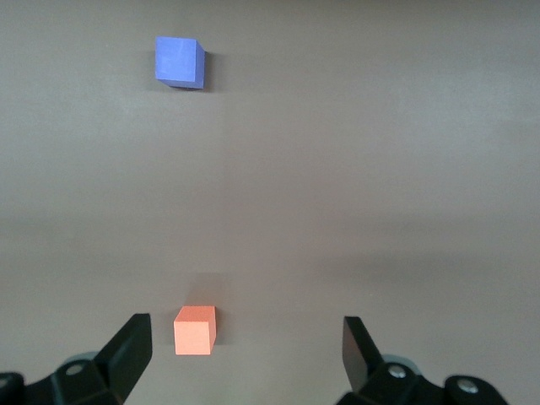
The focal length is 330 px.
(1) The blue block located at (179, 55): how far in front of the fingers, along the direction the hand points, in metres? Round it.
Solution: 0.35 metres.
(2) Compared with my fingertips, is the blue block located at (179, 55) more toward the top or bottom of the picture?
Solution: Top.
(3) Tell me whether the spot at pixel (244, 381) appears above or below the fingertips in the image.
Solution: Below.
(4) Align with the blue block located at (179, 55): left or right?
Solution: Left.
